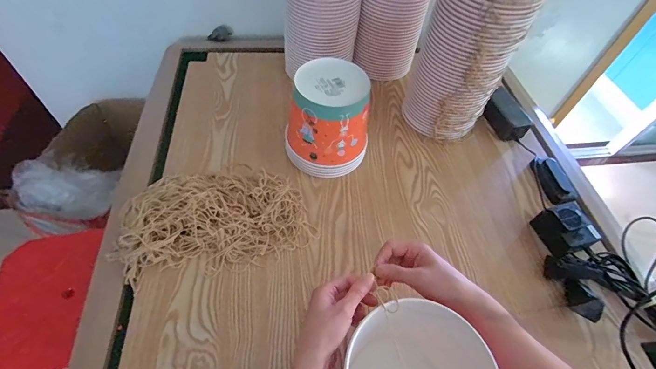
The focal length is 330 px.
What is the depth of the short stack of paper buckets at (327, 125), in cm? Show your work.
Endpoints: (327, 57), (327, 177)
Real span: about 22.4 cm
Span in pixels = 177 - 57 = 120 px
Distance = focal length * real span / span in pixels = 330 * 22.4 / 120 = 61.6 cm
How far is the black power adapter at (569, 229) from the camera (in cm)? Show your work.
Endpoints: (548, 207), (580, 250)
Real span: about 9.3 cm
Span in pixels = sqrt((580 - 548)^2 + (250 - 207)^2) = 54 px
Distance = focal length * real span / span in pixels = 330 * 9.3 / 54 = 56.8 cm
